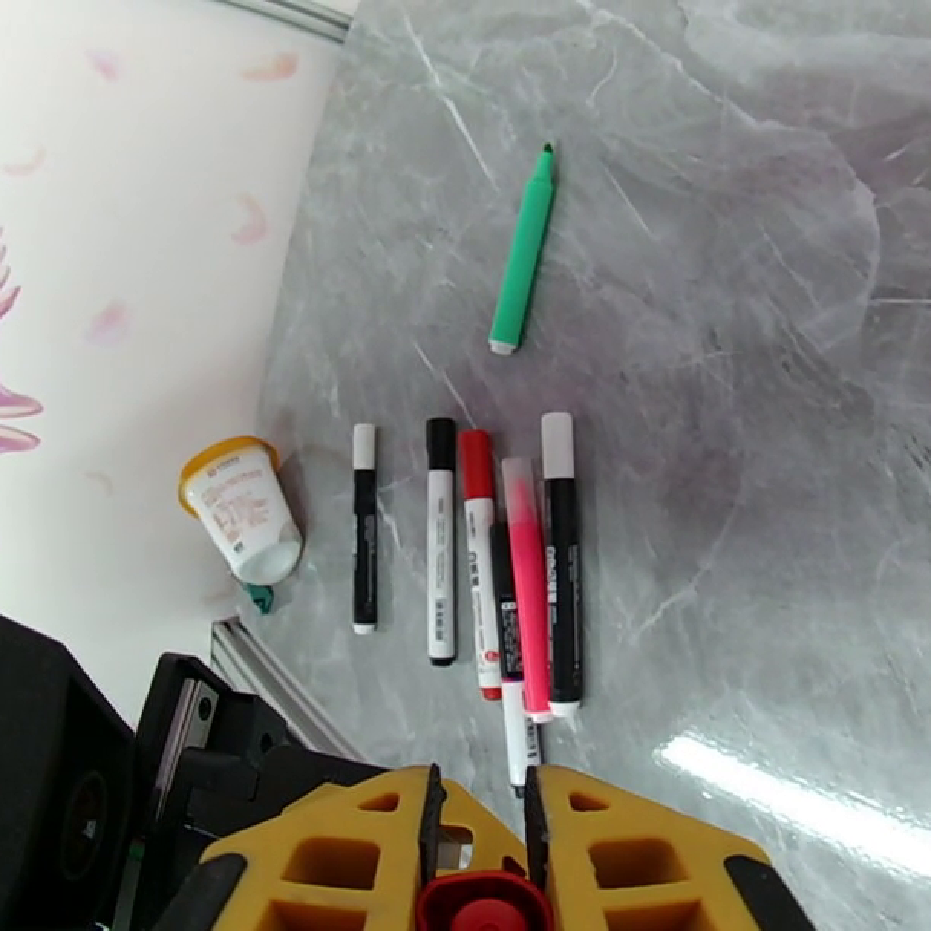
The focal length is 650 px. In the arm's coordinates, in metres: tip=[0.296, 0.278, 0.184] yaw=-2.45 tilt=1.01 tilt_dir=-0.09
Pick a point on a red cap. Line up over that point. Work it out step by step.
Red cap: pixel (480, 907)
Where the gripper would land: (495, 792)
Gap right in the image ~ 0.018 m, ignoring height (the point only appears left of the landing spot because of the viewpoint)
Gap up in the image ~ -0.007 m
Image right, in the arm's axes = (cos(yaw), sin(yaw)) = (cos(-2.45), sin(-2.45)) = (-0.770, -0.638)
Image up, in the arm's axes = (-sin(yaw), cos(yaw)) = (0.638, -0.770)
Move = gap right * image right + gap up * image up = 0.018 * (-0.770, -0.638) + (-0.007) * (0.638, -0.770) = (-0.018, -0.006) m
New position = tip + move = (0.296, 0.278) + (-0.018, -0.006) = (0.278, 0.272) m
Distance to move = sqrt((-0.018)**2 + (-0.006)**2) = 0.019 m
Lined up already (within 0.02 m)? 0.019 < 0.02, so yes
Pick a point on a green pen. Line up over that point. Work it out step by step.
Green pen: pixel (525, 245)
Where the gripper would land: (495, 792)
Gap right in the image ~ -0.143 m, ignoring height (the point only appears right of the landing spot because of the viewpoint)
Gap up in the image ~ 0.205 m
Image right, in the arm's axes = (cos(yaw), sin(yaw)) = (cos(-2.45), sin(-2.45)) = (-0.770, -0.638)
Image up, in the arm's axes = (-sin(yaw), cos(yaw)) = (0.638, -0.770)
Move = gap right * image right + gap up * image up = -0.143 * (-0.770, -0.638) + 0.205 * (0.638, -0.770) = (0.241, -0.067) m
New position = tip + move = (0.296, 0.278) + (0.241, -0.067) = (0.537, 0.211) m
Distance to move = sqrt(0.241**2 + (-0.067)**2) = 0.250 m
Lined up already (within 0.02 m)? 0.250 >= 0.02, so no
